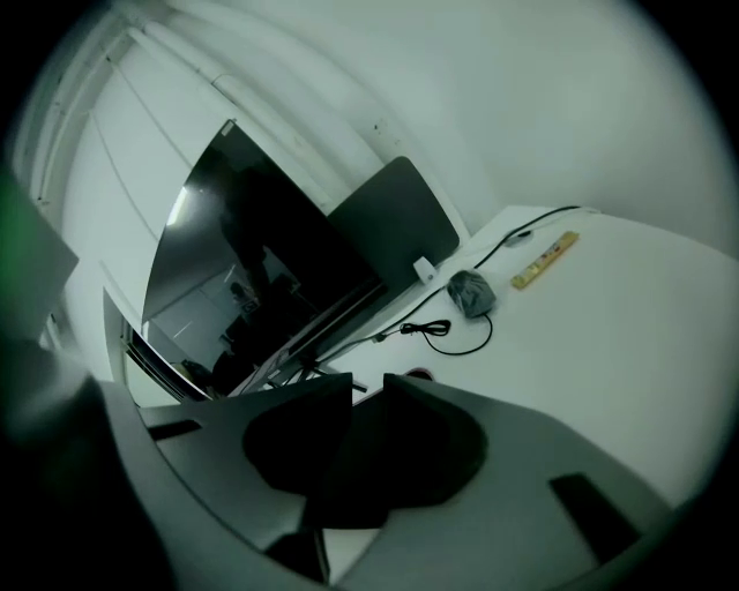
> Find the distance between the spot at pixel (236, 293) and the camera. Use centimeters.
I'd estimate 26.2 cm.
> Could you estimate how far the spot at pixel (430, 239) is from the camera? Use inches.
It's roughly 14.5 in from the lens.
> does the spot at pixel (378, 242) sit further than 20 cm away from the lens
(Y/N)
Y
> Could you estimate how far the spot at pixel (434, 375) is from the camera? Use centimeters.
About 22.7 cm.
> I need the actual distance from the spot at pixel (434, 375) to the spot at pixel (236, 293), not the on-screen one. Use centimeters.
About 34.6 cm, straight-line.
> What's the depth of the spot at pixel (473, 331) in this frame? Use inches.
9.2 in, roughly.
